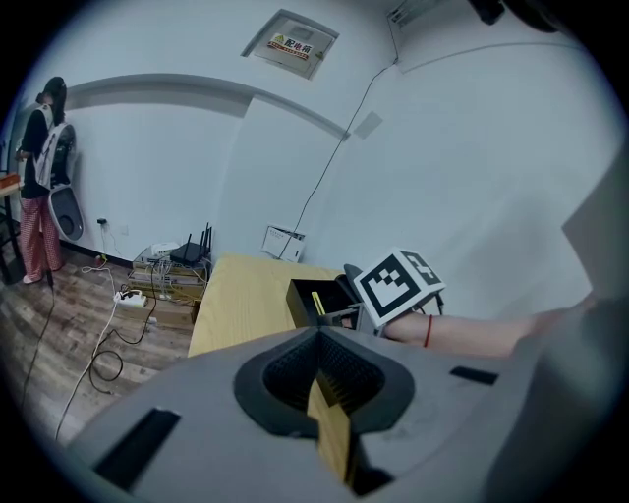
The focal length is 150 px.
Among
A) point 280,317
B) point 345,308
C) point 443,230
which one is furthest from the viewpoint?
point 443,230

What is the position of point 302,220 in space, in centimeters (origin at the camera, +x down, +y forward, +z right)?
(-23.0, 106.3, -9.8)

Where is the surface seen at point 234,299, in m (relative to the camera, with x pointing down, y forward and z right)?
(0.099, 0.281, -0.170)

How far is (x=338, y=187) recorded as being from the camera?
0.986 m

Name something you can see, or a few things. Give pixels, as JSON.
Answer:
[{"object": "stick", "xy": [317, 303]}, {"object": "person", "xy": [32, 136]}]

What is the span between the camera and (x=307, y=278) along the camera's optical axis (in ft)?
1.552

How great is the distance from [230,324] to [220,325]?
0.017m

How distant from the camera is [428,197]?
0.468m

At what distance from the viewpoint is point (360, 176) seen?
81.6 cm

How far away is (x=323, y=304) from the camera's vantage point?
1.256 feet

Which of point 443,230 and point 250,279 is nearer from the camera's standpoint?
point 250,279

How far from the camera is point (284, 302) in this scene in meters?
0.339

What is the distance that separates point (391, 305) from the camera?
0.451 ft

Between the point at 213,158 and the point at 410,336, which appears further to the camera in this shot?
the point at 213,158

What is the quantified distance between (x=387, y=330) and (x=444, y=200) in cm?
53.8

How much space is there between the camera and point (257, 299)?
0.312 m

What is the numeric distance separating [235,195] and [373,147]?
0.899m

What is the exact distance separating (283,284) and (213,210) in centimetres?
82.8
